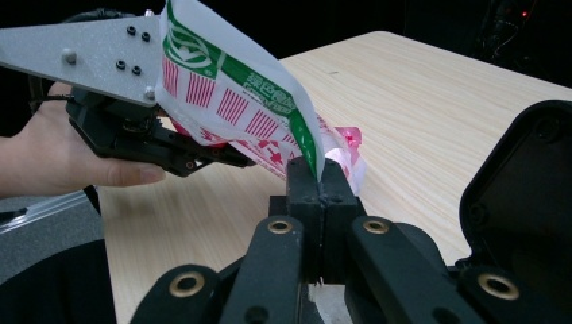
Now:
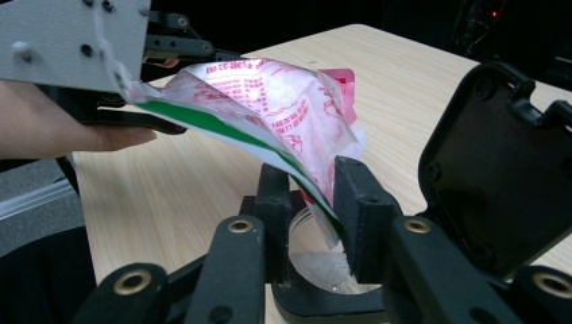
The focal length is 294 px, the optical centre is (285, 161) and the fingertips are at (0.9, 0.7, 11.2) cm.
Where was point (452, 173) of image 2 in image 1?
[502, 216]
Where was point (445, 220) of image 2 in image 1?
[490, 265]
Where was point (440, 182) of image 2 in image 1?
[487, 226]
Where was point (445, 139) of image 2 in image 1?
[493, 180]
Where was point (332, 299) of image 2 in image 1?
out of view
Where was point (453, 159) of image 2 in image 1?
[504, 202]
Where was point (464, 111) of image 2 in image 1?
[519, 151]
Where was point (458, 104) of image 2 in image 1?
[510, 143]
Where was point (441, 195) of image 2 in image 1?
[488, 239]
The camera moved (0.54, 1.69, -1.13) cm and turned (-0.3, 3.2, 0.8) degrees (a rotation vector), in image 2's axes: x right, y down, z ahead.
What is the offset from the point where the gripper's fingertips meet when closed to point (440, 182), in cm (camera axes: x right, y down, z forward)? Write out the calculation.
Match in image 1: (487, 226)
Lens distortion: small
Without the rotation = (487, 226) rotated by (0.3, -3.2, -0.8) degrees = (464, 219)
Parallax in y = 219 - 182 = 37 px
Pixels from centre = 219 - 161 = 58 px
Depth = (focal length * move down - pixels from centre * move ahead) / parallax = (294 * 1.69 - 58 * (-1.13)) / 37 = (496.86 - (-65.54)) / 37 = 562.4 / 37 = 15.2 cm
Right of the camera = (x - centre x) * depth / focal length = (440 - 285) * 15.2 / 294 = 8.0 cm
Down from the camera = (y - centre y) * depth / focal length = (182 - 161) * 15.2 / 294 = 1.1 cm
Offset = (right, down, depth) - fingertips = (8.0, 1.1, 15.2) - (0.9, 0.7, 11.2) = (7.1, 0.4, 4.0) cm
Between the fingers? no
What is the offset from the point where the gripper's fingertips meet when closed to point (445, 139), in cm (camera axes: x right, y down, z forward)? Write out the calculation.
Match in image 1: (493, 180)
Lens distortion: small
Without the rotation = (493, 180) rotated by (0.3, -3.2, -0.8) degrees = (469, 175)
Parallax in y = 175 - 139 = 36 px
Pixels from centre = 175 - 161 = 14 px
Depth = (focal length * move down - pixels from centre * move ahead) / parallax = (294 * 1.69 - 14 * (-1.13)) / 36 = (496.86 - (-15.82)) / 36 = 512.68 / 36 = 14.2 cm
Right of the camera = (x - centre x) * depth / focal length = (445 - 285) * 14.2 / 294 = 7.7 cm
Down from the camera = (y - centre y) * depth / focal length = (139 - 161) * 14.2 / 294 = -1.1 cm
Offset = (right, down, depth) - fingertips = (7.7, -1.1, 14.2) - (0.9, 0.7, 11.2) = (6.8, -1.8, 3.0) cm
Between the fingers? no
